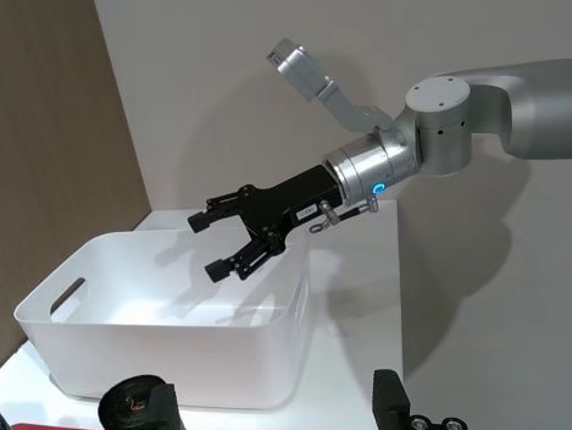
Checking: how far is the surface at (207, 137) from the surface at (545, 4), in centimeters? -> Approx. 56.4 cm.
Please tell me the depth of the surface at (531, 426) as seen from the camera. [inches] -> Approx. 42.1 in.
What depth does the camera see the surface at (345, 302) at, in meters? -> Approx. 0.643 m.
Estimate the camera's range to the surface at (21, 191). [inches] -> Approx. 25.1 in.
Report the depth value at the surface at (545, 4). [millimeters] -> Approx. 719 mm.
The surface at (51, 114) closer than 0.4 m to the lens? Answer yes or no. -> No.
